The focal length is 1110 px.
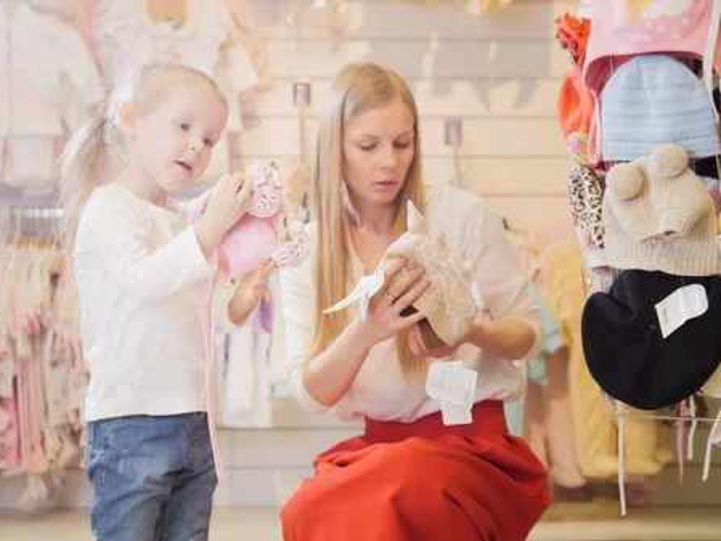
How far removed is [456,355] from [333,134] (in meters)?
0.57

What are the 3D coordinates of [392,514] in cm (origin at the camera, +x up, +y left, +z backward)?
(-46, -6, -210)

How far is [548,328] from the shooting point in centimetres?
369

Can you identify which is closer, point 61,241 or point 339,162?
point 339,162

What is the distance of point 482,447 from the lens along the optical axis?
231cm

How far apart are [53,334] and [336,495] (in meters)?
1.94

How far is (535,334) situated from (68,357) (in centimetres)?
191

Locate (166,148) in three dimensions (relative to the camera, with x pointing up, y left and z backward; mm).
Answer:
(237, 377, -2167)

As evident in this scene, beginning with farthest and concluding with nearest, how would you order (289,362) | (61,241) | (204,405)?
(61,241) → (289,362) → (204,405)

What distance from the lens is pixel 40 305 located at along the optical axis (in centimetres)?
380

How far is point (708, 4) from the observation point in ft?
7.32

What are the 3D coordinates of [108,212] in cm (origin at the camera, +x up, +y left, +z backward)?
(11, 48, -214)

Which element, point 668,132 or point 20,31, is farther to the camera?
point 20,31

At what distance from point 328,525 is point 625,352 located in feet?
2.24

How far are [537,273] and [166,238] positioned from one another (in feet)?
6.52

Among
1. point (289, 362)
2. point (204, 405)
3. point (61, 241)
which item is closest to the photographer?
point (204, 405)

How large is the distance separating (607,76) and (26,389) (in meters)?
2.39

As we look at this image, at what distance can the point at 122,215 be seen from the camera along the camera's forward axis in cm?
213

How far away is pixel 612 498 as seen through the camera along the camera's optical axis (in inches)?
157

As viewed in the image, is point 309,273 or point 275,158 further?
point 275,158

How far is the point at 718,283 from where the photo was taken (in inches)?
86.0

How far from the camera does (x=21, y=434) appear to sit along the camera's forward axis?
3.82m

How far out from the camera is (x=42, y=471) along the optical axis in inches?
150
